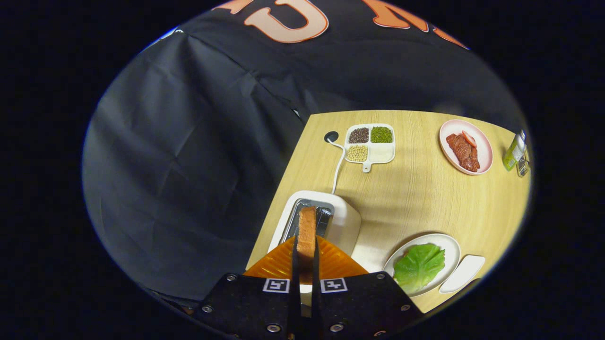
What's the distance to the white toaster at 347,219 from the camera position (mm)? Leave out the unit.
Answer:
233
how far is it the spot at 324,118 to the spot at 195,130
Use mm. Leave out the unit.
Answer:
610
Say whether the spot at 348,185 sits closer to the lens than the green lettuce leaf at 419,266 does. (yes/no)
Answer:
no
What's the distance to the spot at 329,71 from the camera position (mm)? Leave out the unit.
Answer:
517
So how far away from us is the spot at 324,118 in this picture (mm)? Leave out the unit.
Answer:
623
Is the spot at 312,139 farther from the camera than the spot at 241,115, or is it the other way around?
Answer:
spot at 241,115
What distance separates the spot at 223,109 from the camera (mm)? Leave out the unit.
Answer:
647
How far does the spot at 195,130 lie from the point of view of this shot (mm)? Leave out the unit.
Answer:
571
